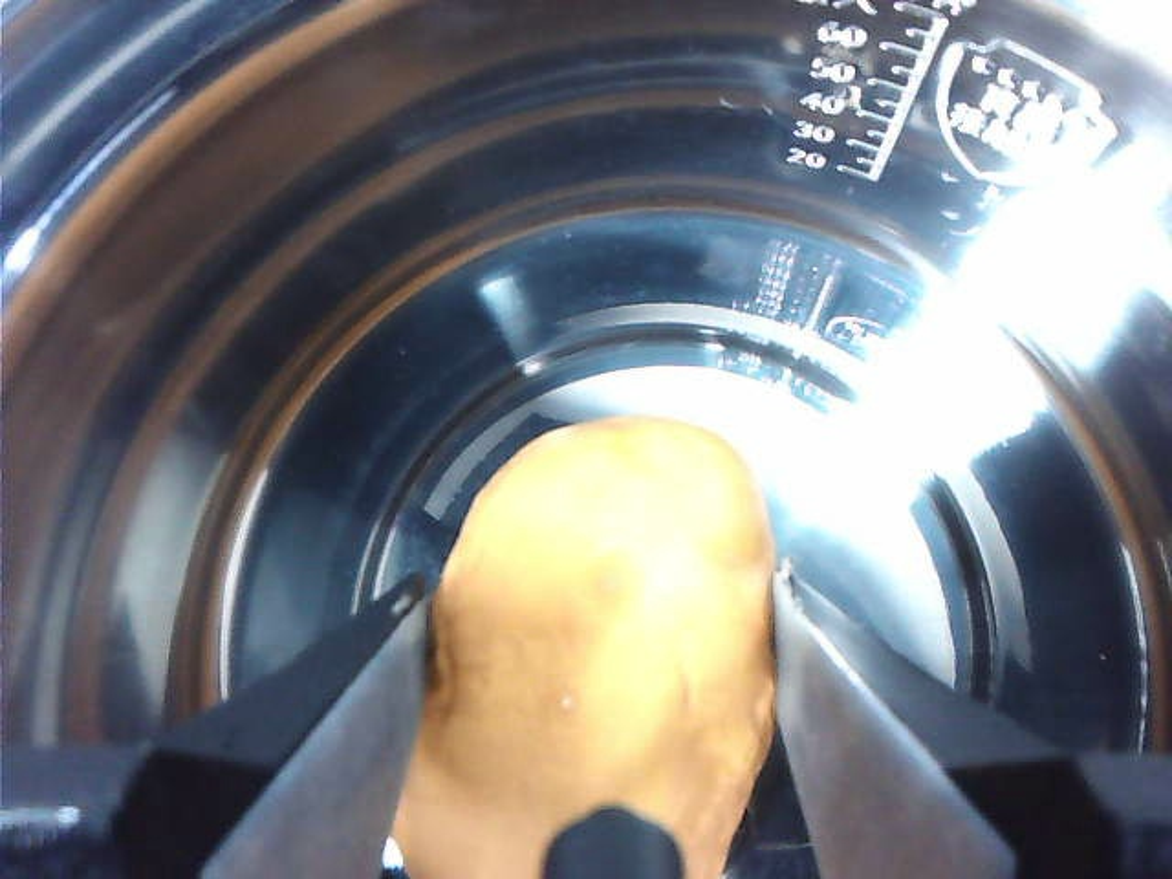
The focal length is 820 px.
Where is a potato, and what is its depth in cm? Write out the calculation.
Position in the image: (605, 658)
Edges: (436, 648), (770, 648)
Apparent size = 770 - 436 = 334 px
True size: about 5.1 cm
Distance = focal length * true size / apparent size = 820 * 5.1 / 334 = 12.5 cm
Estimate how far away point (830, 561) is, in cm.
19.9
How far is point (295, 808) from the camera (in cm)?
8.3
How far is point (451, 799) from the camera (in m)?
0.118
